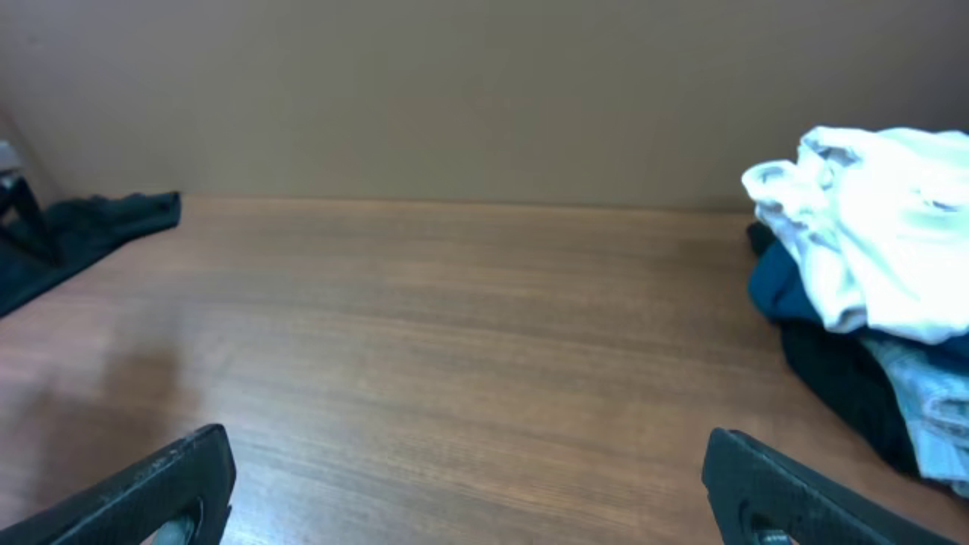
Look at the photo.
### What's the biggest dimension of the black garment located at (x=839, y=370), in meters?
It's 0.105 m long.

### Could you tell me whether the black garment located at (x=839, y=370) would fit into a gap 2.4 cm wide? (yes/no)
no

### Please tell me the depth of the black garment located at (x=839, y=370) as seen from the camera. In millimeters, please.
The camera is 324 mm from the black garment located at (x=839, y=370).

